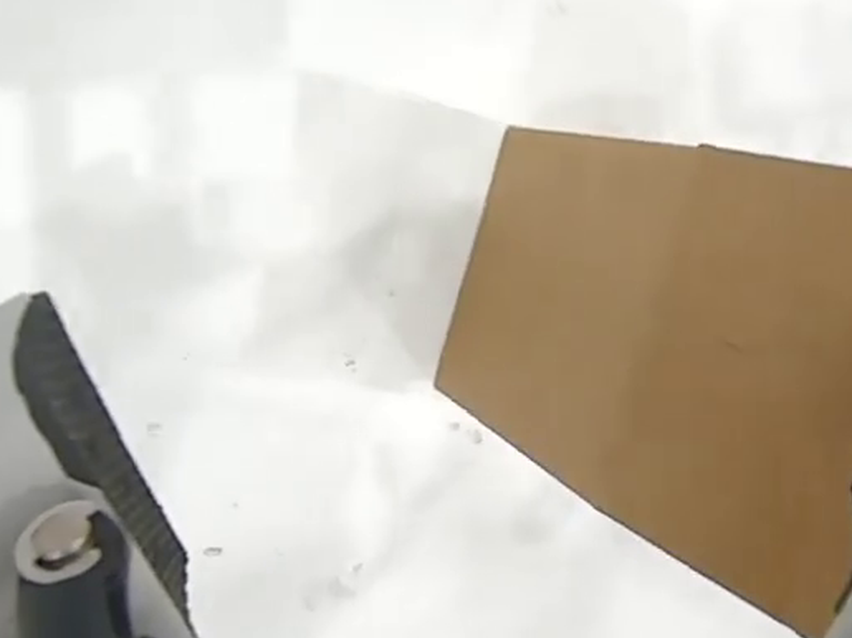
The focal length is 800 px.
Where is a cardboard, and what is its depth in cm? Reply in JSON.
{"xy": [689, 329], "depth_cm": 15.9}
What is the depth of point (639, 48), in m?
0.237
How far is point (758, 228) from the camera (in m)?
0.148
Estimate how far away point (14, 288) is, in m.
0.171
